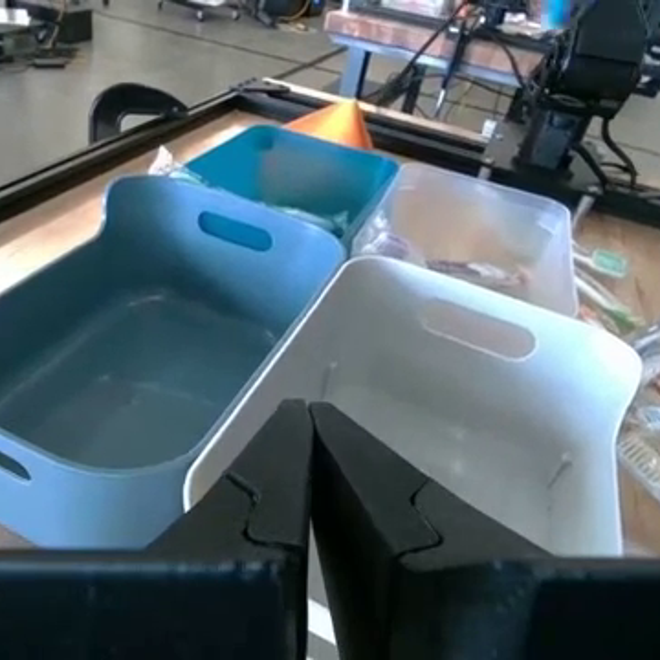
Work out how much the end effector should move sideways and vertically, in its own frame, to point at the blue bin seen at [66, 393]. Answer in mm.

The sideways and vertical offset from the gripper's axis to the blue bin seen at [66, 393] is 106 millimeters to the left and 77 millimeters down.

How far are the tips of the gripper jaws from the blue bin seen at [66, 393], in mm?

The blue bin seen at [66, 393] is 223 millimeters away.

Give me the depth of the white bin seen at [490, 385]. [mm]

It's roughly 305 millimeters from the lens.

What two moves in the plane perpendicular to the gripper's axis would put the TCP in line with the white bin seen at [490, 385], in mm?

The in-plane displacement from the gripper axis to the white bin seen at [490, 385] amounts to 112 millimeters to the right and 73 millimeters down.

